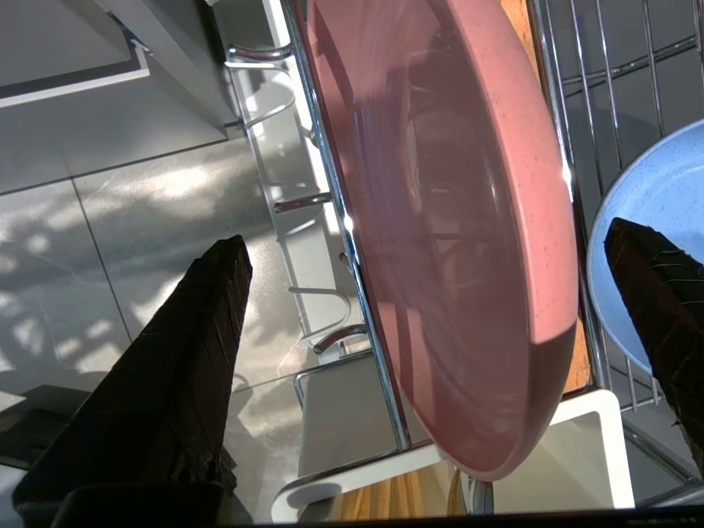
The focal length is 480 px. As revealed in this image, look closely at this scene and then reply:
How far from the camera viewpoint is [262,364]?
0.79 metres

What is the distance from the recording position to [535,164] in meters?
0.10

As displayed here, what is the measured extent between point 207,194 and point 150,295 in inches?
7.22

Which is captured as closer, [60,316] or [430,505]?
[430,505]

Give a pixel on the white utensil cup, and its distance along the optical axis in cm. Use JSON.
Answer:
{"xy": [584, 433], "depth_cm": 23.0}

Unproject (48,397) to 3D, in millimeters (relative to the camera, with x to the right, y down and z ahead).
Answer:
(-490, 216, 813)

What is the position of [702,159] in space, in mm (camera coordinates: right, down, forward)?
(156, -47, 199)

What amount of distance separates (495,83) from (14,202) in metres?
0.85

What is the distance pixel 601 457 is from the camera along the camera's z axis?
22.6 cm

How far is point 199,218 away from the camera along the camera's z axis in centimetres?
76.1

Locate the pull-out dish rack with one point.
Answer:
(334, 182)

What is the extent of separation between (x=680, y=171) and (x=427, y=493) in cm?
18.7

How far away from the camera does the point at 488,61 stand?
10.1 cm

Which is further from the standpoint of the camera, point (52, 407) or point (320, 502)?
point (52, 407)

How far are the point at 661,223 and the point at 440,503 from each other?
165mm

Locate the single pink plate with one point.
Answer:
[452,243]

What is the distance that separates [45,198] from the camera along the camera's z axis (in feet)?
2.49

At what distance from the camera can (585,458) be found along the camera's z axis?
0.23 m

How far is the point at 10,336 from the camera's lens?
79.9 cm
